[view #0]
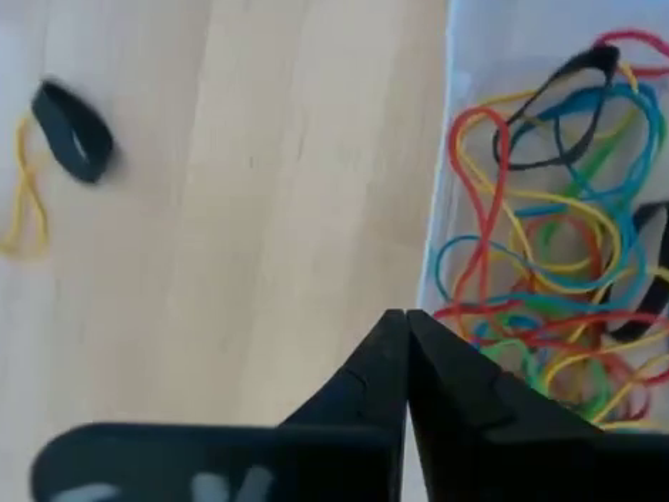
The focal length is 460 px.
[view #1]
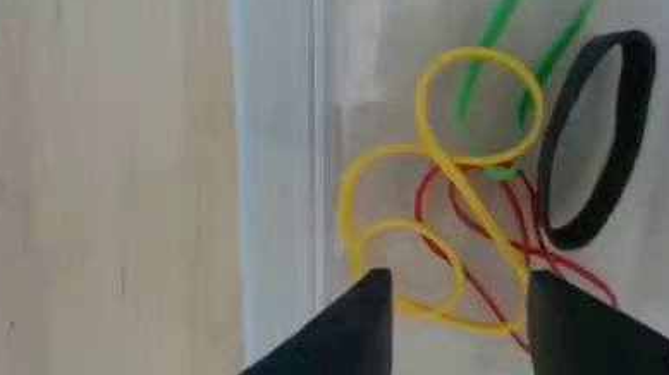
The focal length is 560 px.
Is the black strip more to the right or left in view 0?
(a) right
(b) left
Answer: b
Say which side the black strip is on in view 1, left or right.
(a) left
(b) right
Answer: b
